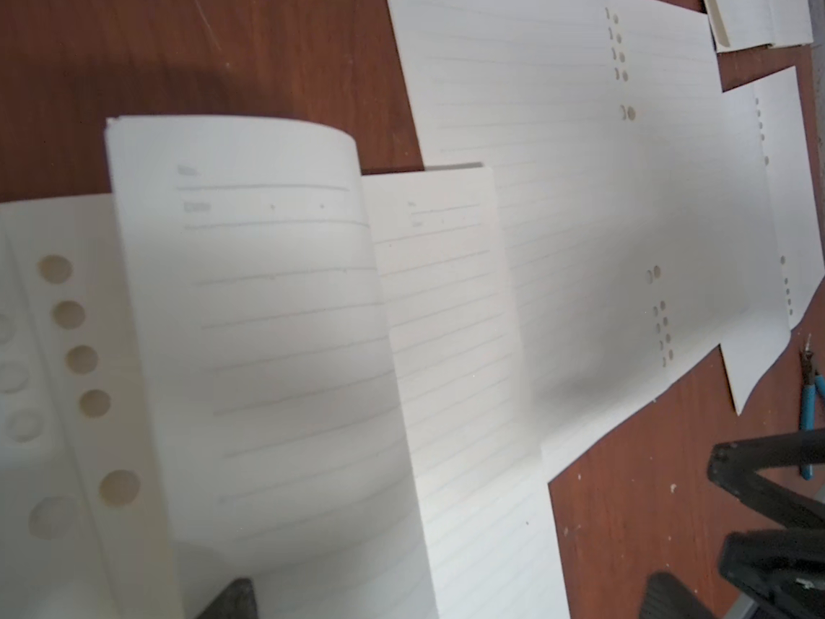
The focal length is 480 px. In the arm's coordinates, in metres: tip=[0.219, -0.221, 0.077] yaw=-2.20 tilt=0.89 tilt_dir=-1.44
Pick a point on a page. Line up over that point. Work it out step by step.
Page: at (440, 249)
Where the gripper would land: (315, 508)
Offset right in the picture: about 0.044 m
Offset up in the picture: about 0.078 m
Picture right, in the arm's axes = (cos(yaw), sin(yaw)) = (cos(-2.20), sin(-2.20)) = (-0.589, -0.808)
Picture up, in the arm's axes = (-sin(yaw), cos(yaw)) = (0.808, -0.589)
Move = offset right * picture right + offset up * picture up = 0.044 * (-0.589, -0.808) + 0.078 * (0.808, -0.589) = (0.037, -0.081) m
Target = tip + move = (0.219, -0.221) + (0.037, -0.081) = (0.256, -0.302) m
Length of the move = sqrt(0.037^2 + (-0.081)^2) = 0.089 m
Lined up before the move (within 0.02 m)? 0.089 >= 0.02, so no
